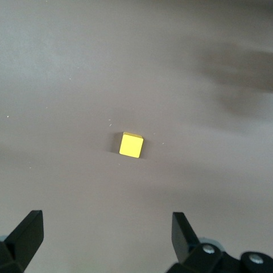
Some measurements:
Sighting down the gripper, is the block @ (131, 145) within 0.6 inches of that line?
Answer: No
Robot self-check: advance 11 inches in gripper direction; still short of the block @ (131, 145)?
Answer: Yes
